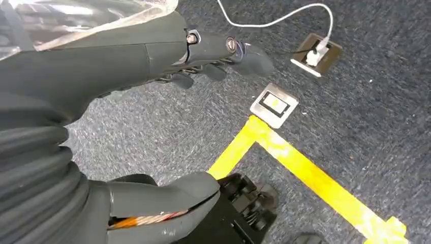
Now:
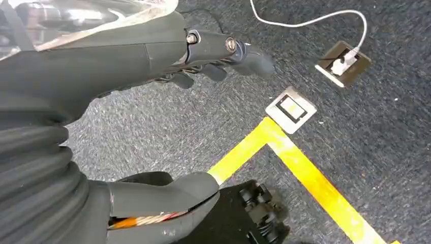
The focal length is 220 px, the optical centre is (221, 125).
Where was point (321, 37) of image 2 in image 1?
[293, 33]
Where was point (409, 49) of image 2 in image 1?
[375, 32]
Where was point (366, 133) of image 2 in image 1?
[348, 117]
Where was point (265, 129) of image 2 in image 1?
[252, 128]
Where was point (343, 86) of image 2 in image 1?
[320, 76]
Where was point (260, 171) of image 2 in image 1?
[253, 169]
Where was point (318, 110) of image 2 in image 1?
[300, 102]
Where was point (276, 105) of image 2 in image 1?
[259, 103]
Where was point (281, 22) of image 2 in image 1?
[253, 23]
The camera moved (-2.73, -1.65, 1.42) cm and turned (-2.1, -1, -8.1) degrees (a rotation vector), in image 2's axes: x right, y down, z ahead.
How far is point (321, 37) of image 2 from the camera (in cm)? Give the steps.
Match in image 1: (293, 33)
Lens distortion: small
With the camera's turn undone = (293, 33) rotated by (2.1, 1, 8.1) degrees = (312, 34)
Disparity in x = 312 - 321 = -9 px, too small to triangulate
Estimated depth ≈ 73.7 cm
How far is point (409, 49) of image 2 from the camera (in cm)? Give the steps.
Match in image 1: (375, 32)
Lens distortion: small
With the camera's turn undone = (375, 32) rotated by (2.1, 1, 8.1) degrees = (396, 45)
Disparity in x = 396 - 409 = -13 px
Pixels from centre = 396 - 221 = 175 px
Depth = (focal length * move right - pixels from centre * move ahead) / disparity = (220 * (-2.73) - 175 * 1.42) / (-13) = (-600.6 - 248.5) / (-13) = -849.1 / (-13) = 65.3 cm
